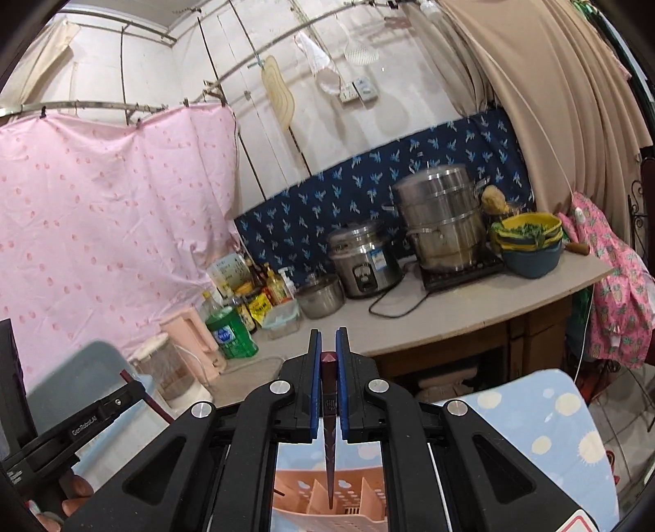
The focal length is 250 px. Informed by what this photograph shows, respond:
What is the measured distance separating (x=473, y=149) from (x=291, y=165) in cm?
87.8

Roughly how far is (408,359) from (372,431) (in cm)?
73.7

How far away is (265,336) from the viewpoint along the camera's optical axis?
97.9 centimetres

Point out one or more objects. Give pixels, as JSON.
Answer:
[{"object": "blue dotted tablecloth", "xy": [544, 430]}]

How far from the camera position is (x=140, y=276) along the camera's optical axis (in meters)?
0.69

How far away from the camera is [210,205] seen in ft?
3.50

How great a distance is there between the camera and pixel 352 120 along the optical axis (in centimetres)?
105.6

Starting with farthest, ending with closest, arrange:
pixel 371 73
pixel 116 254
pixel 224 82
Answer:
pixel 224 82, pixel 371 73, pixel 116 254

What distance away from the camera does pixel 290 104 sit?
834 millimetres

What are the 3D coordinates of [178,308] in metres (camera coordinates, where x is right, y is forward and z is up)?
(-0.575, 0.844, -0.128)

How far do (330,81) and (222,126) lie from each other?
2.077 feet

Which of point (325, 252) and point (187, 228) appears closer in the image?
point (187, 228)

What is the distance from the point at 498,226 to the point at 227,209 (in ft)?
3.90

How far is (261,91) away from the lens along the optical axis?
1.07m

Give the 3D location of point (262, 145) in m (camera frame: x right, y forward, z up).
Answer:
(-0.354, 1.194, 0.693)

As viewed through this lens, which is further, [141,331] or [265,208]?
[265,208]

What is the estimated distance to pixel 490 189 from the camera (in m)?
0.74

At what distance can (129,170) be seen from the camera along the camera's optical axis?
2.344 ft
